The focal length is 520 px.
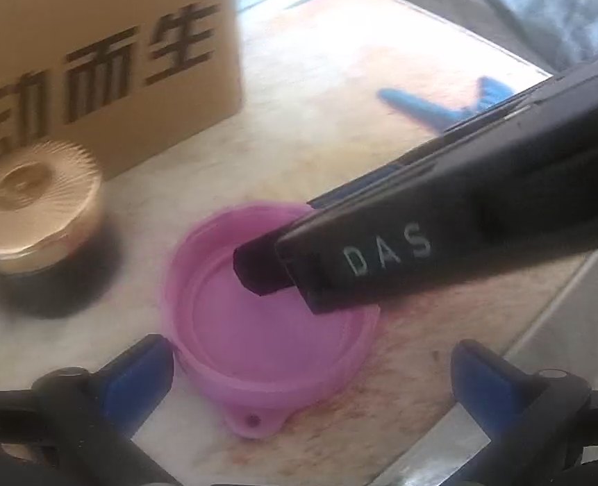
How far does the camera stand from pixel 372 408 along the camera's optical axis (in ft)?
0.52

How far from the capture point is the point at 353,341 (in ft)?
0.50

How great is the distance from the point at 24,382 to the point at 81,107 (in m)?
0.11

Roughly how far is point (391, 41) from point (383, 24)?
0.03 metres

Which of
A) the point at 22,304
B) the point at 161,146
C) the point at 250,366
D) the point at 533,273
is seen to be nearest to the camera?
the point at 250,366

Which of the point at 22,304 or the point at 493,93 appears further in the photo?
the point at 493,93

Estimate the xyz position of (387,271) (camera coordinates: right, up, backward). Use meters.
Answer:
(0.016, -0.005, -0.091)

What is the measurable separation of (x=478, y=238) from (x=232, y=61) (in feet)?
0.61

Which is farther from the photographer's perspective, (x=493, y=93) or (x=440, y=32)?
(x=440, y=32)

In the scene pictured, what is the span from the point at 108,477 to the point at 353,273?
5.6cm

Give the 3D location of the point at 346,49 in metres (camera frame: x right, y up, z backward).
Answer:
(0.029, 0.118, -0.303)

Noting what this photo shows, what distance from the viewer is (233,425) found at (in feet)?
0.49

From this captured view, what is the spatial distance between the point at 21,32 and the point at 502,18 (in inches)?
13.47

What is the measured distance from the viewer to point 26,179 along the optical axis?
16.5 centimetres

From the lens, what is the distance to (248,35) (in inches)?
12.48

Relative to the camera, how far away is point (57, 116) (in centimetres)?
18.5

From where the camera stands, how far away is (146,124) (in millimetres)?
222

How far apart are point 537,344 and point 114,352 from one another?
0.493ft

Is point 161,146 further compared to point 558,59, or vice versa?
point 558,59

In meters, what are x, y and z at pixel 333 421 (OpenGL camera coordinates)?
(0.010, -0.056, -0.156)

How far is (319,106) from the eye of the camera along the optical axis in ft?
0.86

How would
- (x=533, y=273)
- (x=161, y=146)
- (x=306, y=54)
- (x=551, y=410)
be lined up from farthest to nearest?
1. (x=306, y=54)
2. (x=161, y=146)
3. (x=533, y=273)
4. (x=551, y=410)

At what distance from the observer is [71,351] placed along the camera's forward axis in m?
0.17
